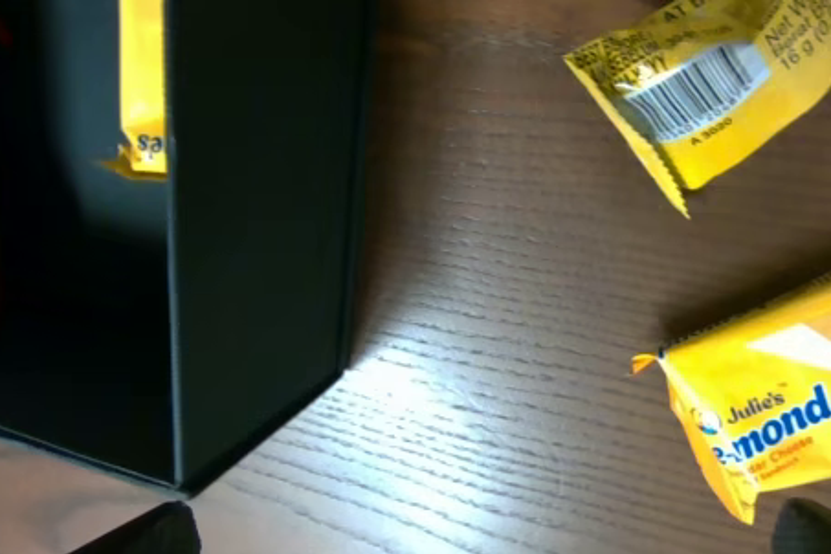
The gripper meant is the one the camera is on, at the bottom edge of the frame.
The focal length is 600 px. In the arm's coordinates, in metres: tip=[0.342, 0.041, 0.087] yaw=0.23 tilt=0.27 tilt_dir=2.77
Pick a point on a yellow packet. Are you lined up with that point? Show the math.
Yellow packet: at (699, 79)
Going straight down, the gripper lands at: (549, 352)
Error right in the image ≈ 0.033 m
Error up in the image ≈ 0.075 m
Image right, in the arm's axes = (cos(yaw), sin(yaw)) = (cos(0.23), sin(0.23)) = (0.974, 0.228)
Image up, in the arm's axes = (-sin(yaw), cos(yaw)) = (-0.228, 0.974)
Move = error right × image right + error up × image up = 0.033 × (0.974, 0.228) + 0.075 × (-0.228, 0.974) = (0.015, 0.081) m
New position = tip + move = (0.342, 0.041) + (0.015, 0.081) = (0.357, 0.122) m
Distance to move = √(0.015² + 0.081²) = 0.082 m
Lined up (within 0.02 m)? 0.082 ≥ 0.02, so no
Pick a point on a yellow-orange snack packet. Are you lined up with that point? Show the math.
Yellow-orange snack packet: at (809, 384)
Going straight down, the gripper lands at: (549, 352)
Error right in the image ≈ 0.068 m
Error up in the image ≈ 0.006 m, after correcting for the viewing angle (in raw pixels, the point is below the landing spot)
Image right, in the arm's axes = (cos(yaw), sin(yaw)) = (cos(0.23), sin(0.23)) = (0.974, 0.228)
Image up, in the arm's axes = (-sin(yaw), cos(yaw)) = (-0.228, 0.974)
Move = error right × image right + error up × image up = 0.068 × (0.974, 0.228) + 0.006 × (-0.228, 0.974) = (0.065, 0.021) m
New position = tip + move = (0.342, 0.041) + (0.065, 0.021) = (0.407, 0.062) m
Distance to move = √(0.065² + 0.021²) = 0.068 m
Lined up (within 0.02 m)? 0.068 ≥ 0.02, so no
